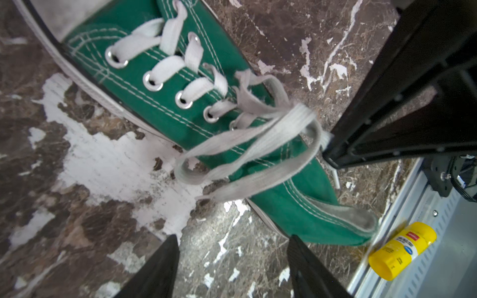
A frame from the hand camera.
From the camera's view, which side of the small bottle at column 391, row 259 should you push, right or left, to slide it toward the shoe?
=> right
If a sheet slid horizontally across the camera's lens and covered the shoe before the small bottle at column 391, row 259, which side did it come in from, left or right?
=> left
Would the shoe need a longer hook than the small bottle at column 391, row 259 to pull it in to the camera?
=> no
